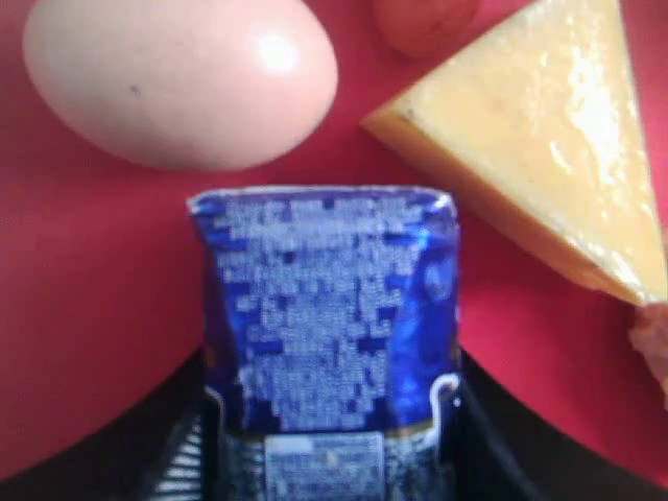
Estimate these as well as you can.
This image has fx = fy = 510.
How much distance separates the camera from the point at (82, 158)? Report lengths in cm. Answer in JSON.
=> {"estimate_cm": 12.3}
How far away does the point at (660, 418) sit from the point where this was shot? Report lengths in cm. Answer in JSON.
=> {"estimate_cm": 14.3}
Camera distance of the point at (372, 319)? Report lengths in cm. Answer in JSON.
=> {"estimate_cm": 7.6}
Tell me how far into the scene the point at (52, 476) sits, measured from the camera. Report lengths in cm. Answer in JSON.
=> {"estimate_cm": 6.2}
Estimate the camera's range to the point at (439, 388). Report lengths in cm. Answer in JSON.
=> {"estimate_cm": 8.1}
